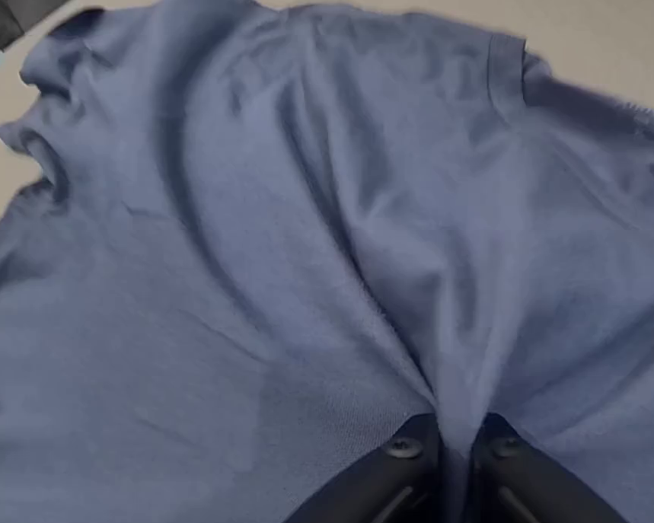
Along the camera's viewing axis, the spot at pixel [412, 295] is 15 cm out.
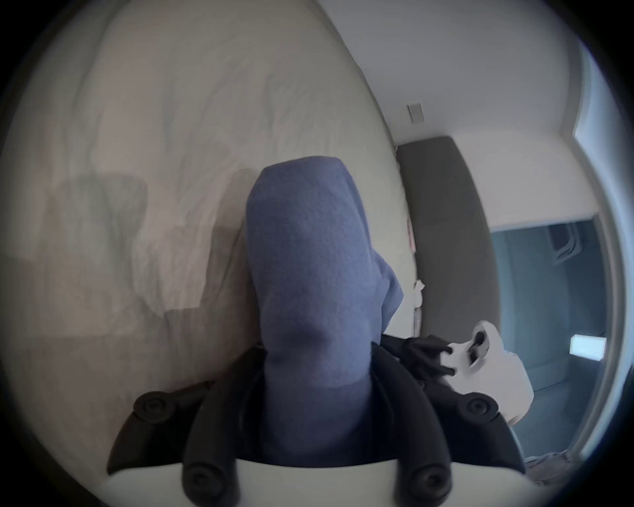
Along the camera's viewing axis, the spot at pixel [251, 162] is 10 cm out.
